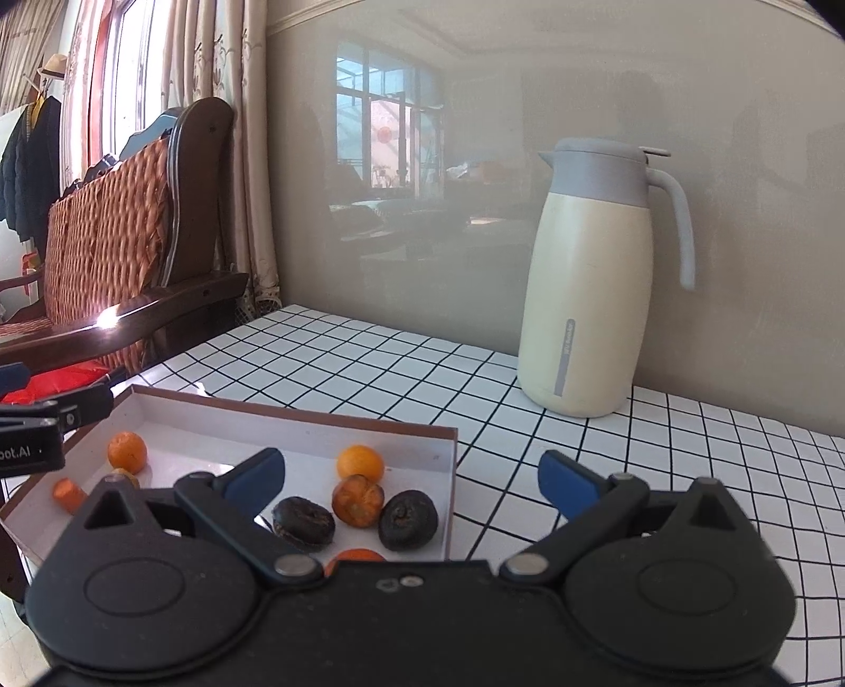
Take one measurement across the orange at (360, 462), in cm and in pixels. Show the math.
Physical span: about 3.5 cm
Edge pixels: (337, 460), (384, 465)
Apparent span = sqrt((384 - 337)^2 + (465 - 460)^2) = 47 px
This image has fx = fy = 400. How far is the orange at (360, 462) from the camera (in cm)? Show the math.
Distance from the camera = focal length * physical span / apparent span = 400 * 3.5 / 47 = 29.8 cm
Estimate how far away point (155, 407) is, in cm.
33.8
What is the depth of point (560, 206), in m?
0.326
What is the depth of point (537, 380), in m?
0.388
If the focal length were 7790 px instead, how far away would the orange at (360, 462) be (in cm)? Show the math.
Distance from the camera = focal length * physical span / apparent span = 7790 * 3.5 / 47 = 580.1 cm
